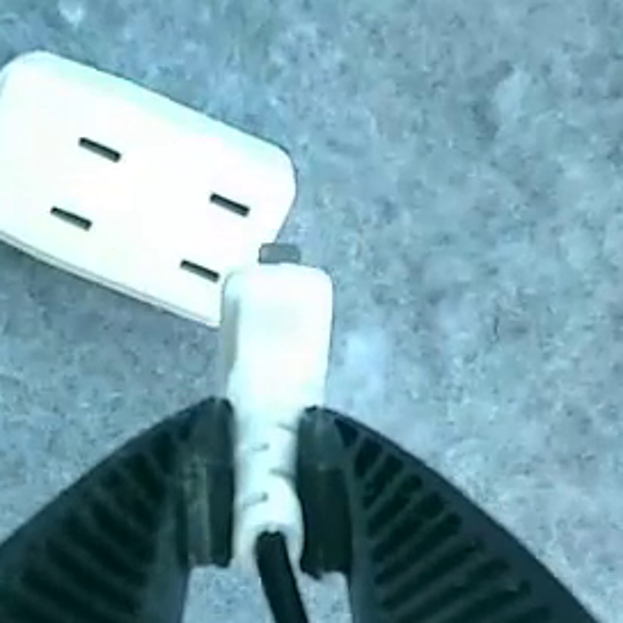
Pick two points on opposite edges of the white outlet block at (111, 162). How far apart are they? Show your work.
True span ≈ 3.2 cm
Opposite edges: (65, 269), (143, 90)
Span in the image = √((143 − 65)² + (269 − 90)²) = 195 px
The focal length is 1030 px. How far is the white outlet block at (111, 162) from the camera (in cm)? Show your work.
Distance = focal length × true span ÷ span in the image = 1030 × 3.2 ÷ 195 = 16.9 cm
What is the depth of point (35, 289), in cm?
19.1
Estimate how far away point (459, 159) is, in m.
0.185
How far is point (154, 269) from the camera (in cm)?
17.1
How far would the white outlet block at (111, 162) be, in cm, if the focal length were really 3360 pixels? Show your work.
Distance = focal length × true span ÷ span in the image = 3360 × 3.2 ÷ 195 = 55.1 cm
